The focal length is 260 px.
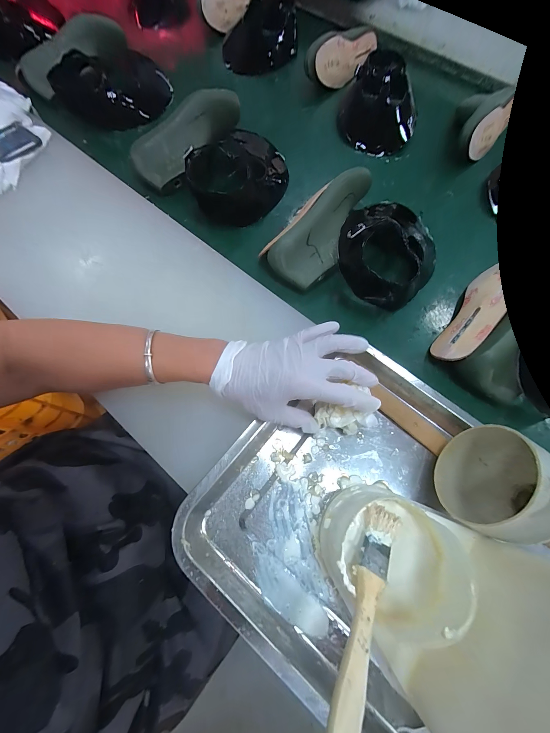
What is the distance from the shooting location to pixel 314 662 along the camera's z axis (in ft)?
0.715

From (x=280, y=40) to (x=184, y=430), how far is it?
0.885 metres

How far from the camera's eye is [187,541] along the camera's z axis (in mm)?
235

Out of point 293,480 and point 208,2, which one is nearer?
point 293,480

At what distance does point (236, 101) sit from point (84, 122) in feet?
1.130

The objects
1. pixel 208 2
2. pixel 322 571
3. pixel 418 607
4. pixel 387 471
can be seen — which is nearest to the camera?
pixel 418 607

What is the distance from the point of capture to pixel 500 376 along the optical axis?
337 mm

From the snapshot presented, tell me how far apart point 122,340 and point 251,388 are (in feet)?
0.446

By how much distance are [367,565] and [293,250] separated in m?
0.379

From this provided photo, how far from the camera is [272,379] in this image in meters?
0.240

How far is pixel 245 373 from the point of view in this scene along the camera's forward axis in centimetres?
24.4

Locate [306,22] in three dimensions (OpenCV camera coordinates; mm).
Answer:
(70, -775, 594)

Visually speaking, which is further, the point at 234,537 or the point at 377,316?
the point at 377,316

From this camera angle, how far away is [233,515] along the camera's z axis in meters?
0.260

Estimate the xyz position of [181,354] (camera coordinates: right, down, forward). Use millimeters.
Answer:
(-90, -11, 253)

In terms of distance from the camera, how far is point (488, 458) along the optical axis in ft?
0.876

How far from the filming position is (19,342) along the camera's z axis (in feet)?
0.748

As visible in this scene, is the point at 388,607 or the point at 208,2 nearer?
the point at 388,607

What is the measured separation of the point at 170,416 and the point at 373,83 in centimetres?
71.6

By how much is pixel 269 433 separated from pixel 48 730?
22.7cm

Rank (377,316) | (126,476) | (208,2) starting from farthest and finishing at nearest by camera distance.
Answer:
(208,2) → (377,316) → (126,476)

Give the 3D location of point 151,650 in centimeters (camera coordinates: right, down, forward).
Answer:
(-13.0, 29.8, 27.6)

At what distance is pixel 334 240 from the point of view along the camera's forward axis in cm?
40.5
